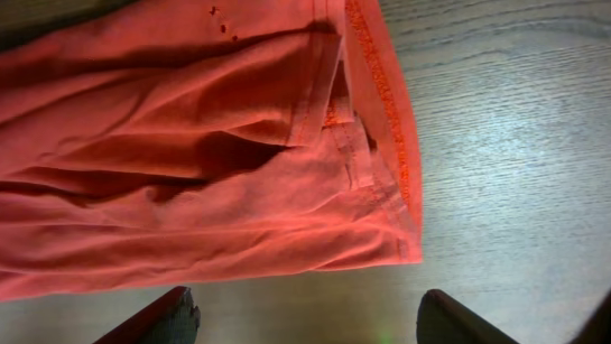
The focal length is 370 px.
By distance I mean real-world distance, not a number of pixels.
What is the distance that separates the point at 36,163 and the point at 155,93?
87 mm

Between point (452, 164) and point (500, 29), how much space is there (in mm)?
79

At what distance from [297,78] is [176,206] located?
0.341ft

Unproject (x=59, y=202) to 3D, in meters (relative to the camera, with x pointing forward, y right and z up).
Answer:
(0.218, -0.148, -0.018)

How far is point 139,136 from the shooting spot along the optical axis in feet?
0.65

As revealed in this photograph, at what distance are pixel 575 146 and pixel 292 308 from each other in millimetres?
234

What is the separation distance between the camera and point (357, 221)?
23.4 cm

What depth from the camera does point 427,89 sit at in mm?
194

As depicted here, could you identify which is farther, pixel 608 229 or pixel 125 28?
pixel 608 229

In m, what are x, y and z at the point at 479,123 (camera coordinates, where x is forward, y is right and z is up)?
(0.205, 0.099, 0.027)

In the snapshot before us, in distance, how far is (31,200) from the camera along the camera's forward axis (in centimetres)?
22.0

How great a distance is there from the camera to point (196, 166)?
0.20 metres

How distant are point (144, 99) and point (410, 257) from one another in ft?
0.63

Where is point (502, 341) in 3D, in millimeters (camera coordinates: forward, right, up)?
(65, 36, -31)

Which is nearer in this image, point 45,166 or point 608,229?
point 45,166

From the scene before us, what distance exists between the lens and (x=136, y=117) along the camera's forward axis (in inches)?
6.96

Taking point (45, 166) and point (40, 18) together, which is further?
point (45, 166)

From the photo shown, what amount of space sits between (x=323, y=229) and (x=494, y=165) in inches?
4.49

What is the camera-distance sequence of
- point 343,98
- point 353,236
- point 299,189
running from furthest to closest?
point 353,236, point 299,189, point 343,98

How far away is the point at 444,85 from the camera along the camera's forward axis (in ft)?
0.63

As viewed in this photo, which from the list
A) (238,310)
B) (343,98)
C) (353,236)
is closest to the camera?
(343,98)

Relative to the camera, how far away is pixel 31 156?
0.19 meters

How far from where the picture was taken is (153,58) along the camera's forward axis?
174 mm
